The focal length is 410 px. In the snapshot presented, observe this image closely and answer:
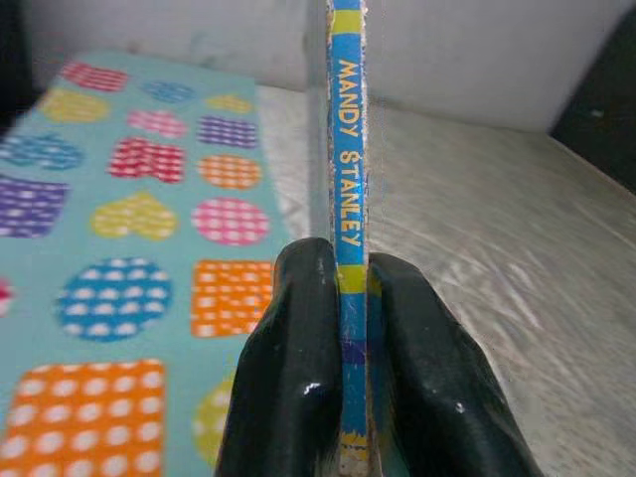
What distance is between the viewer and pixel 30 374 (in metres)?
0.41

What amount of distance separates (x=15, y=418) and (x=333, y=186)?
44.8cm

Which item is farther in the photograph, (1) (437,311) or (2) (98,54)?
(2) (98,54)

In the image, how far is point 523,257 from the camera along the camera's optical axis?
83.8 centimetres

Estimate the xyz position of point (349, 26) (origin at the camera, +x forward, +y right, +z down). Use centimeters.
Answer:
(9.1, 0.6, -4.8)

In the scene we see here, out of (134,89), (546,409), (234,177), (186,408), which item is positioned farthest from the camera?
(134,89)

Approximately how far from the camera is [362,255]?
0.09 metres

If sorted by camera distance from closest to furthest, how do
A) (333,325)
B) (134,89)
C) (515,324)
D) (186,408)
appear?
(333,325), (186,408), (515,324), (134,89)

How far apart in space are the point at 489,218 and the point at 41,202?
2.888 feet

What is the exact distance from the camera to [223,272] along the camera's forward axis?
0.59 m

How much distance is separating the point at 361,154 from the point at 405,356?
0.152 ft

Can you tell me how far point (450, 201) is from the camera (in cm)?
95.8

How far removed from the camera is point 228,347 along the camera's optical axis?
497mm

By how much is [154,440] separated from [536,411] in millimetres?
467

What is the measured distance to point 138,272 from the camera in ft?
1.82

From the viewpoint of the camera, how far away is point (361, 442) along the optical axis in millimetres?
84

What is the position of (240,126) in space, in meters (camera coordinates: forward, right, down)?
(0.979, -0.198, -0.269)

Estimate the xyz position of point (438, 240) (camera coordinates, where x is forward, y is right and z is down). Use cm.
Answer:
(80.9, 23.1, 0.6)

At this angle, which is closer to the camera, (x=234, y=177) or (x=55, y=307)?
(x=55, y=307)

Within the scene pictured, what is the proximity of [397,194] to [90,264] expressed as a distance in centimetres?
62.5

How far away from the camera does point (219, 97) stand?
42.19 inches

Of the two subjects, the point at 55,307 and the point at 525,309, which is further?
the point at 525,309

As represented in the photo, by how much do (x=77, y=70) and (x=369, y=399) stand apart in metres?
1.14
